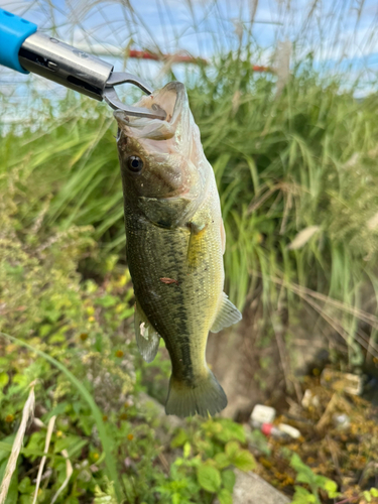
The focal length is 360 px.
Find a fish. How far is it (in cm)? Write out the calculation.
Position in the image: (174, 245)
Edge pixels: (156, 91), (193, 414)
Apparent span = √((193 - 156)² + (414 - 91)²) = 325 px
Real span ≈ 27.0 cm
Distance from the camera = focal length · real span / apparent span = 360 · 27.0 / 325 = 29.9 cm
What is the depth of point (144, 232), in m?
0.288
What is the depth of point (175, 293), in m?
0.294
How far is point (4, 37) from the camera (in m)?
0.234
